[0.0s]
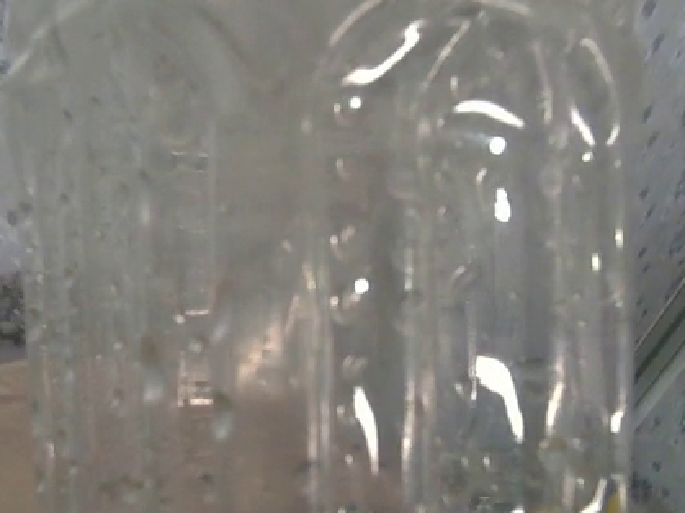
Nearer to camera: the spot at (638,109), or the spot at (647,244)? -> the spot at (638,109)
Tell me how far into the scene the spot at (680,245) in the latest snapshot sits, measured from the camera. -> about 62.8 cm
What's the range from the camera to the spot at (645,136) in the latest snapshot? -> about 48.1 cm
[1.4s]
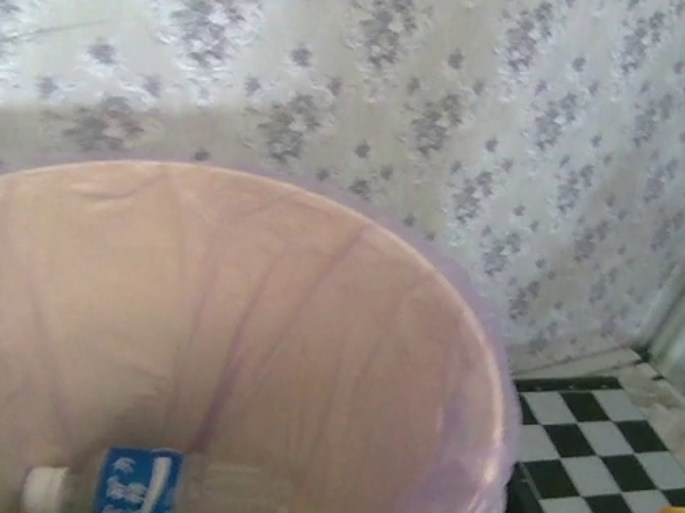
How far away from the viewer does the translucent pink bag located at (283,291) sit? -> about 37.1 cm
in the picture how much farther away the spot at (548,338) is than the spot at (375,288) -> about 39.5 cm
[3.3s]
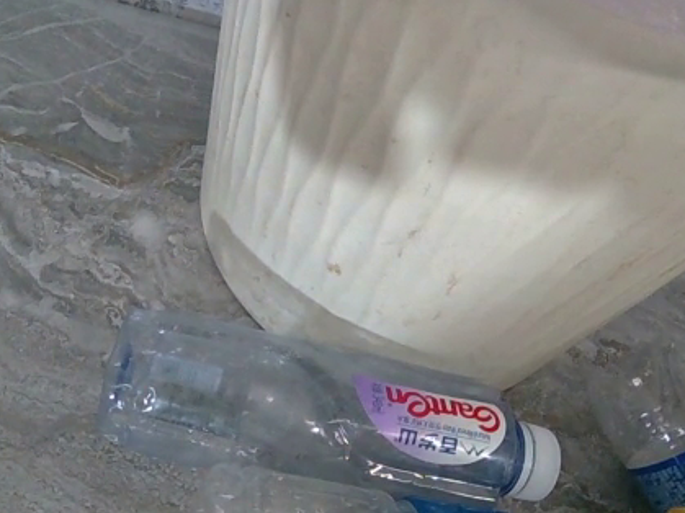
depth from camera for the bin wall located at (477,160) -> about 17.9 cm
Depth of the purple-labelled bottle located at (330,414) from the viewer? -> about 22.8 cm
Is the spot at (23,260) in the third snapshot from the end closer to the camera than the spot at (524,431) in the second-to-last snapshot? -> yes
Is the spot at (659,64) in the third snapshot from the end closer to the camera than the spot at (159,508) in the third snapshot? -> no
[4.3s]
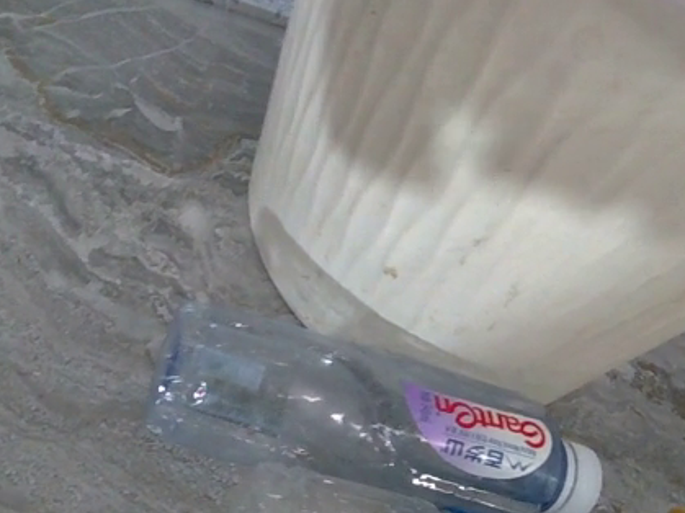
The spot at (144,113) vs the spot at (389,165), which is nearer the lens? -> the spot at (389,165)
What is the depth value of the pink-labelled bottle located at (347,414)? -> about 22.6 cm
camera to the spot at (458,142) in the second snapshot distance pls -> about 49.5 cm
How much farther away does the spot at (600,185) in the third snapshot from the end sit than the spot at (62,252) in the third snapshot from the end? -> about 27.0 cm
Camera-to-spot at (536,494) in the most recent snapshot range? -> about 23.8 cm
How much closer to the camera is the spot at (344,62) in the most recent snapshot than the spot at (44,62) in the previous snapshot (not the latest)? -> 14.6 cm
